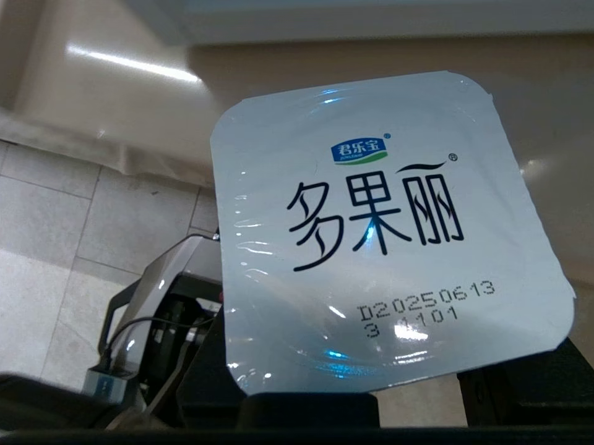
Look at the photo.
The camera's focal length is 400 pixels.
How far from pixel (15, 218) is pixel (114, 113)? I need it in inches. 50.7
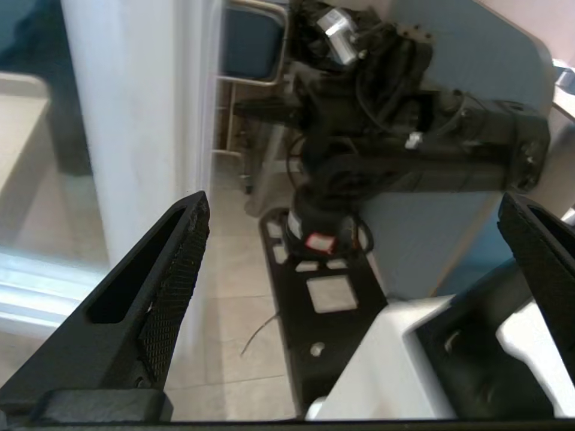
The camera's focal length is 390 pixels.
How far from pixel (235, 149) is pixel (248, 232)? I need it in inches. 17.3
